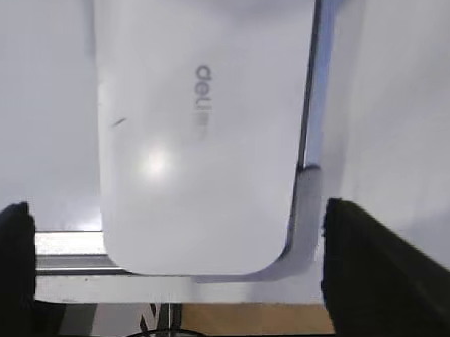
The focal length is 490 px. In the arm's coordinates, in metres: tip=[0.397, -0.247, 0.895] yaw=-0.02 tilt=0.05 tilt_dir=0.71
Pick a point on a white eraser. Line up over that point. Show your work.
White eraser: at (206, 87)
Where the gripper would land: (172, 170)
Error right in the picture ≈ 0.010 m
Error up in the picture ≈ 0.027 m
Picture right, in the arm's axes = (cos(yaw), sin(yaw)) = (cos(-0.02), sin(-0.02)) = (1.000, -0.020)
Picture up, in the arm's axes = (-sin(yaw), cos(yaw)) = (0.020, 1.000)
Move = error right · picture right + error up · picture up = 0.010 · (1.000, -0.020) + 0.027 · (0.020, 1.000) = (0.011, 0.027) m
Goal = tip + move = (0.397, -0.247) + (0.011, 0.027) = (0.408, -0.220) m
Length of the move = √(0.011² + 0.027²) = 0.029 m
Lined up before the move (within 0.02 m)? 0.029 ≥ 0.02, so no
